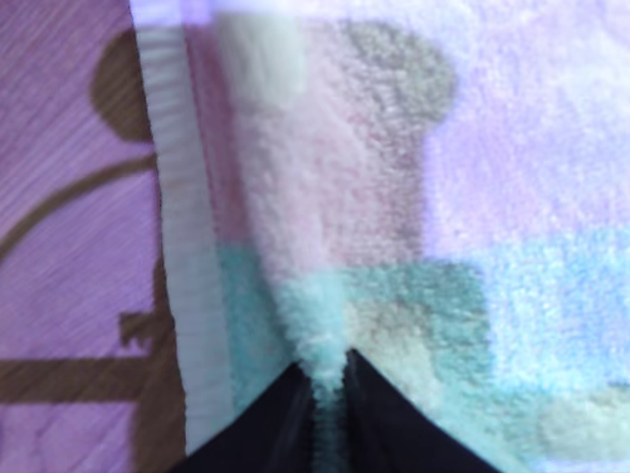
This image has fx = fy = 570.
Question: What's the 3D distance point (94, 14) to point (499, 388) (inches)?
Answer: 5.8

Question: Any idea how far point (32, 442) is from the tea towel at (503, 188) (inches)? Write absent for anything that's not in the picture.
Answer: 5.6

